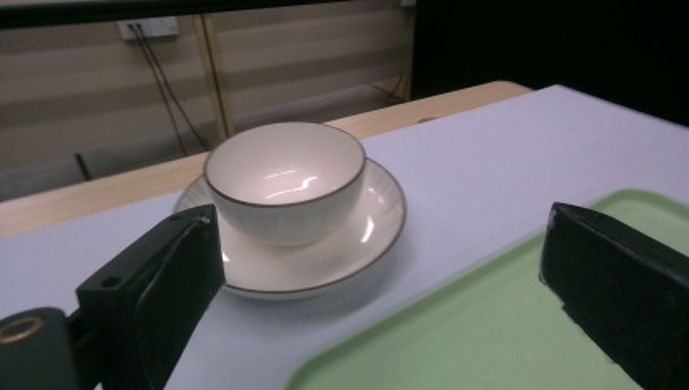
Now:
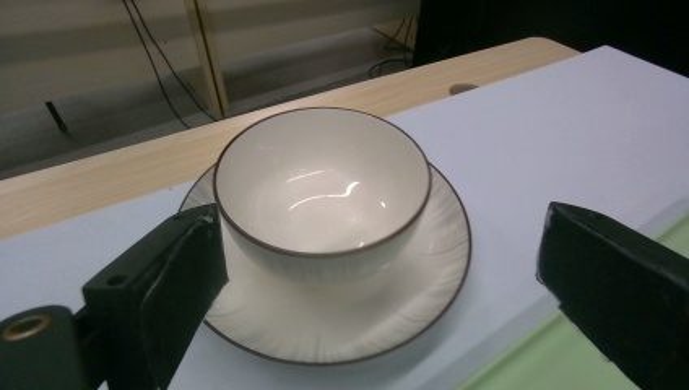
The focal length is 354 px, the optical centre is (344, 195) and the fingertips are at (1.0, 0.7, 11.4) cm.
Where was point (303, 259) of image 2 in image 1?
[261, 208]
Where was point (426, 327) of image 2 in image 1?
[365, 267]
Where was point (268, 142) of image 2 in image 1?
[248, 147]
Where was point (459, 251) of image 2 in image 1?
[395, 224]
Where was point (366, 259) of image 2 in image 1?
[309, 213]
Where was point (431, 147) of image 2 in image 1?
[392, 161]
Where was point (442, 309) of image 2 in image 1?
[376, 257]
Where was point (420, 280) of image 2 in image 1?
[365, 248]
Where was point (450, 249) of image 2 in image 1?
[390, 225]
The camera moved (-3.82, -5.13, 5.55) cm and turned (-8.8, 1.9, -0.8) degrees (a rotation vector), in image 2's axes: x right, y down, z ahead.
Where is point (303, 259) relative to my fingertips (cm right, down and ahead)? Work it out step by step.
Match in image 1: (261, 208)
Lens distortion: small
Corrected for the turn = (261, 208) rotated by (8.8, -1.9, 0.8) degrees = (248, 152)
Shift in y = 152 - 259 = -107 px
Pixels from centre = 152 - 195 = -43 px
Depth = (focal length · move down - pixels from centre · move ahead) / shift = (354 · (-5.13) - (-43) · 5.55) / (-107) = (-1816.02 - (-238.65)) / (-107) = -1577.37 / (-107) = 14.7 cm
Right of the camera = (x - centre x) · depth / focal length = (303 - 344) · 14.7 / 354 = -1.7 cm
Down from the camera = (y - centre y) · depth / focal length = (259 - 195) · 14.7 / 354 = 2.7 cm
From the fingertips = (right, down, depth) - fingertips = (-1.7, 2.7, 14.7) - (1.0, 0.7, 11.4) = (-2.7, 2.0, 3.3) cm
Between the fingers? no
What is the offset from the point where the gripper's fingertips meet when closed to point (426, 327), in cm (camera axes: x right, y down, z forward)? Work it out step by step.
Match in image 1: (365, 267)
Lens distortion: small
Corrected for the turn = (365, 267) rotated by (8.8, -1.9, 0.8) degrees = (352, 212)
Shift in y = 212 - 327 = -115 px
Pixels from centre = 212 - 195 = 17 px
Depth = (focal length · move down - pixels from centre · move ahead) / shift = (354 · (-5.13) - 17 · 5.55) / (-115) = (-1816.02 - 94.35) / (-115) = -1910.37 / (-115) = 16.6 cm
Right of the camera = (x - centre x) · depth / focal length = (426 - 344) · 16.6 / 354 = 3.8 cm
Down from the camera = (y - centre y) · depth / focal length = (327 - 195) · 16.6 / 354 = 6.2 cm
From the fingertips = (right, down, depth) - fingertips = (3.8, 6.2, 16.6) - (1.0, 0.7, 11.4) = (2.8, 5.5, 5.2) cm
Between the fingers? no
